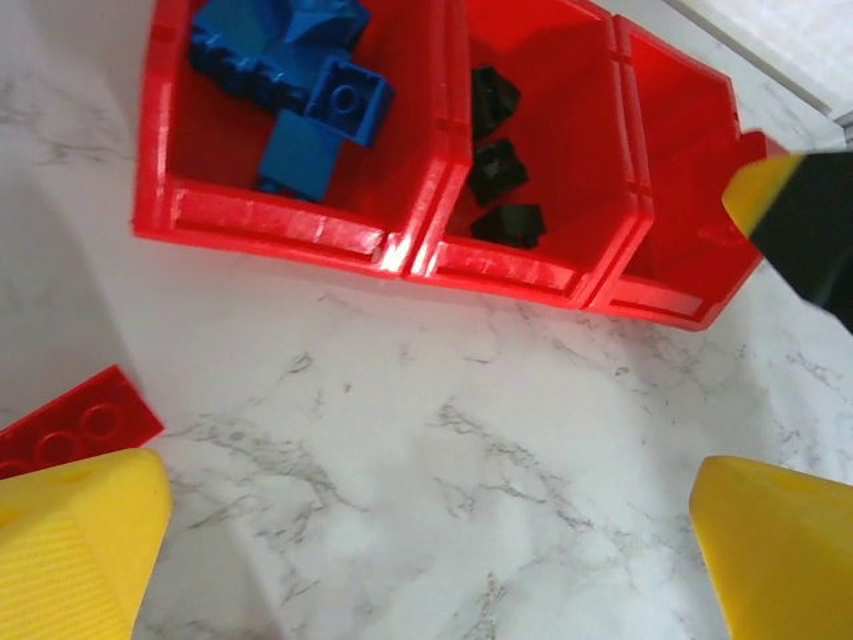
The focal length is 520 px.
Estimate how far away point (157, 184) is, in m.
0.20
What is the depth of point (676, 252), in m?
0.39
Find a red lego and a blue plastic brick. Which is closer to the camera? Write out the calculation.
Red lego: pixel (101, 416), depth: about 19.5 cm
Blue plastic brick: pixel (351, 99), depth: about 25.1 cm
Depths: 19.5 < 25.1
Answer: red lego
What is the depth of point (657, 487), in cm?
35.3
